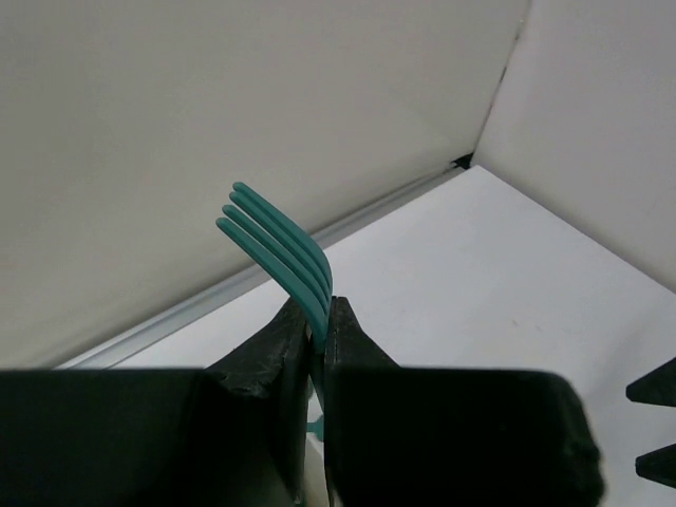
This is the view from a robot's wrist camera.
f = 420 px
In the comparison between the spot at pixel [31, 42] and the spot at pixel [336, 262], the closer to the camera is the spot at pixel [31, 42].
The depth at the spot at pixel [388, 217] is 0.784 meters.
From where the picture was taken, the spot at pixel [592, 213] is about 0.783 meters away.
The nearer to the camera, of the spot at pixel [96, 157] and the spot at pixel [617, 31], is the spot at pixel [96, 157].
In camera coordinates, the spot at pixel [514, 232] has a depth of 0.785 meters.
The distance separating the spot at pixel [336, 262] and the spot at pixel [617, 31] is roughly 0.563 meters.
